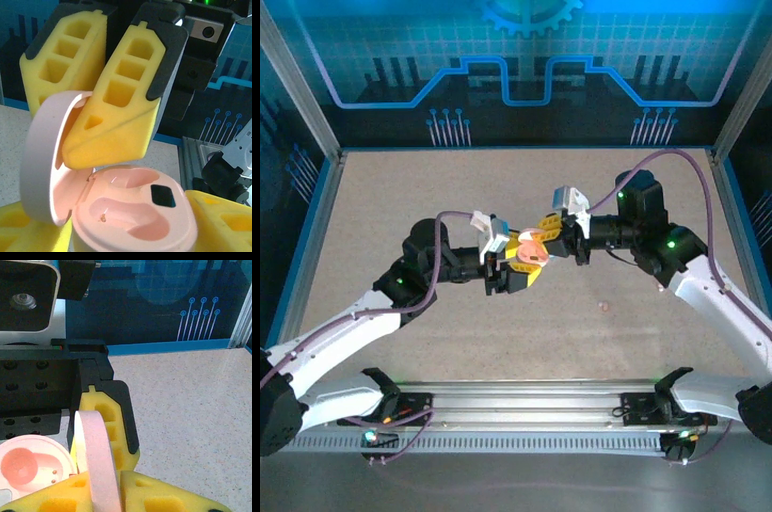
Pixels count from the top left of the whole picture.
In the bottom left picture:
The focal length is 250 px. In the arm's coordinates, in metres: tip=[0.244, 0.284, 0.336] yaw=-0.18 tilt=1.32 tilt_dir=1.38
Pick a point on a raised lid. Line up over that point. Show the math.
Raised lid: at (96, 471)
Going straight down, the gripper lands at: (110, 483)
Gap right in the picture ≈ -0.006 m
Gap up in the picture ≈ -0.008 m, ignoring height (the point only appears above the landing spot because of the viewpoint)
Picture right, in the arm's axes = (cos(yaw), sin(yaw)) = (cos(-0.18), sin(-0.18)) = (0.984, -0.179)
Picture up, in the arm's axes = (-sin(yaw), cos(yaw)) = (0.179, 0.984)
Move = gap right × picture right + gap up × picture up = -0.006 × (0.984, -0.179) + (-0.008) × (0.179, 0.984) = (-0.007, -0.007) m
New position = tip + move = (0.244, 0.284) + (-0.007, -0.007) = (0.237, 0.277) m
Length of the move = √((-0.007)² + (-0.007)²) = 0.010 m
Lined up before moving (within 0.02 m)? 0.010 < 0.02, so yes
